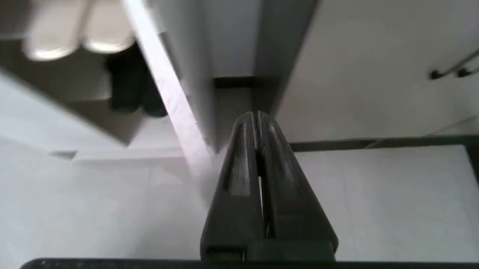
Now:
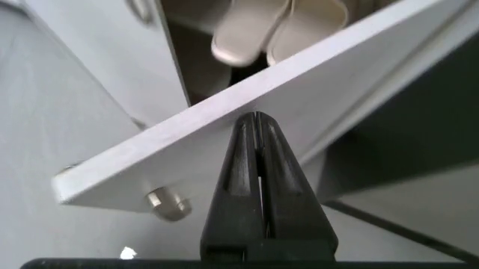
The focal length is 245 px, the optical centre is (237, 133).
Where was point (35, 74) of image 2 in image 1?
out of view
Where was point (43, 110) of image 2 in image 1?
out of view
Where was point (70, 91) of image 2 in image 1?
out of view
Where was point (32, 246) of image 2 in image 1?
out of view
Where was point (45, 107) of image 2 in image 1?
out of view
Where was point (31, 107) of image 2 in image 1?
out of view
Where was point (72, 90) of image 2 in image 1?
out of view
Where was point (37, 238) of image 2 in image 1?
out of view
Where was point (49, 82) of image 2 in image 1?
out of view
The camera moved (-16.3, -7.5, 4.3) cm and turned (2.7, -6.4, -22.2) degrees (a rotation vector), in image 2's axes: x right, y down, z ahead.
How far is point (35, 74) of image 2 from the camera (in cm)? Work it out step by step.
Match in image 1: out of view, so can't triangulate
Depth ~ 100.4 cm
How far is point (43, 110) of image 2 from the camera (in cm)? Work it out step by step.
Match in image 1: out of view, so can't triangulate
Depth ~ 94.6 cm
